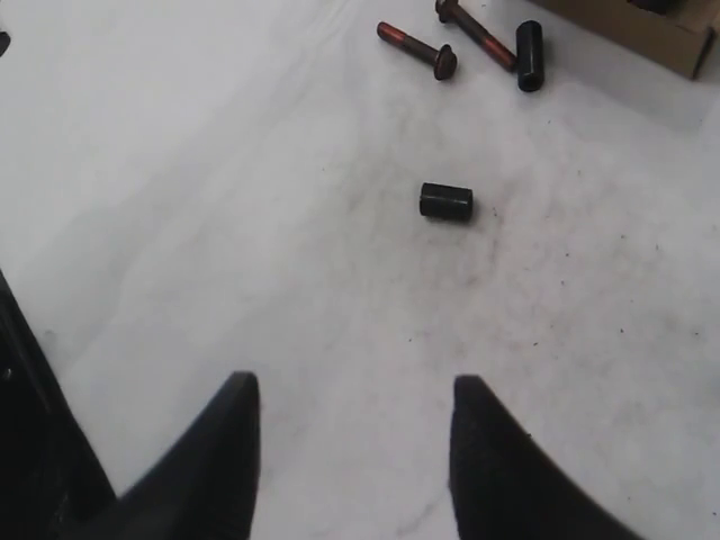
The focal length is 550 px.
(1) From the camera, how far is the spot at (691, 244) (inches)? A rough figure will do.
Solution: 11 in.
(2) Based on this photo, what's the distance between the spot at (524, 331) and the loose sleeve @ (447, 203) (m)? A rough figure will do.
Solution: Straight line: 0.08 m.
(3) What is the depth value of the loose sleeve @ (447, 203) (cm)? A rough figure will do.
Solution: 31 cm, roughly.
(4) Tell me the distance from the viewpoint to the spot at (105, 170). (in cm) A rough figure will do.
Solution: It's 43 cm away.
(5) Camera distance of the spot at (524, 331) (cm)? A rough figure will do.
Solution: It's about 29 cm away.
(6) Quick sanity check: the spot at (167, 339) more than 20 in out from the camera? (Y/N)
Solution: N
